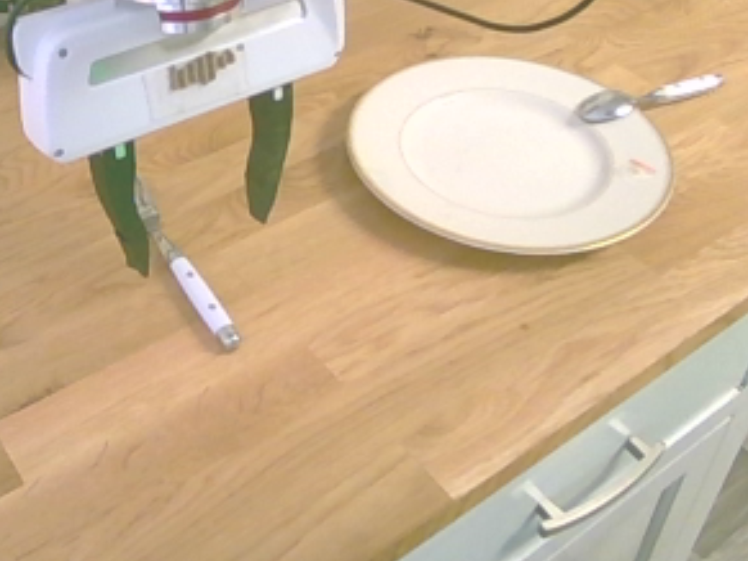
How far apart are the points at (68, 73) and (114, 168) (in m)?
0.073
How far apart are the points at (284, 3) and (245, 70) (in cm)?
4.4
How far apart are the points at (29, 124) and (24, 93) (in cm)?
1.7
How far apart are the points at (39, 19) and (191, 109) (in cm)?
10.5
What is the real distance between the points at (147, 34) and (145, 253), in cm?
14.2
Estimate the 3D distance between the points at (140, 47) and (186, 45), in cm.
2.9
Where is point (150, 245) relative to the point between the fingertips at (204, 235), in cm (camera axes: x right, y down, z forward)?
-3.2, 0.3, -3.6
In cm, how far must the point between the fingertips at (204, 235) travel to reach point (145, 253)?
5.0
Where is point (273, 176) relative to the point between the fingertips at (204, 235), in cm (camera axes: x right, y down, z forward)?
4.4, -3.8, -0.3
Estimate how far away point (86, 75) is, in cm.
52.4
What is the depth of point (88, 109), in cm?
53.3
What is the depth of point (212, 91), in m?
0.573
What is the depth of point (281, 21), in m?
0.584
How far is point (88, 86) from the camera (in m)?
0.527
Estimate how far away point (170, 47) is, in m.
0.549
